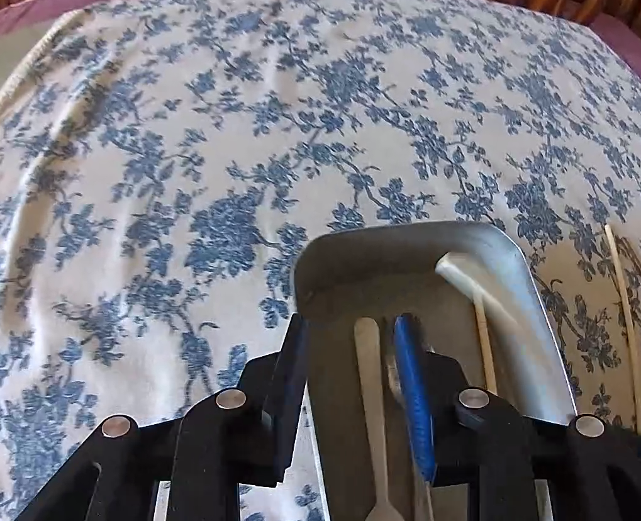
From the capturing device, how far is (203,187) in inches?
10.49

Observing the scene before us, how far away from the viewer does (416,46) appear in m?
0.39

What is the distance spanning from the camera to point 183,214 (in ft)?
0.83

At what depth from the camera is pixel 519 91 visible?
0.36 meters

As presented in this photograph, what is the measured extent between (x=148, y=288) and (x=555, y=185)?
330 mm

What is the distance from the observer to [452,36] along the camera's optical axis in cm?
41.5

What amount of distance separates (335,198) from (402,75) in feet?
0.60

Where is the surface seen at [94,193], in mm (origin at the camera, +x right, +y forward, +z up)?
(-177, 260, 48)

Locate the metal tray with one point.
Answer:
[533, 304]

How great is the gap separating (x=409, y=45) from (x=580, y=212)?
26.8cm

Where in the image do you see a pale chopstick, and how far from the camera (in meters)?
(483, 341), 0.212 meters

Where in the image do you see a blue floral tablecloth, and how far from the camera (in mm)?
(228, 128), 297 mm

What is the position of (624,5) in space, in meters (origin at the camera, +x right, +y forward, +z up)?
(1.198, 0.917, 0.999)

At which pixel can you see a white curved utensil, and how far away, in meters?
[485,299], 0.211 meters

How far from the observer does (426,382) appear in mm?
92

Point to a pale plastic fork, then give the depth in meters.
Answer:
(375,436), 0.183 meters

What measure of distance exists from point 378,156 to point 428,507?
0.803 feet

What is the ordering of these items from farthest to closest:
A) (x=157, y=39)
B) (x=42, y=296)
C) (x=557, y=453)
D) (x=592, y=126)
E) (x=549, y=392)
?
(x=157, y=39) → (x=592, y=126) → (x=42, y=296) → (x=549, y=392) → (x=557, y=453)

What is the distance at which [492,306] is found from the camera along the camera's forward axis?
0.686 ft

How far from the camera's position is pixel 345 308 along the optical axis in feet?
0.73

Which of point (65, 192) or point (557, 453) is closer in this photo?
point (557, 453)

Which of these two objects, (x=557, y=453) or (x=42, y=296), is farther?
(x=42, y=296)
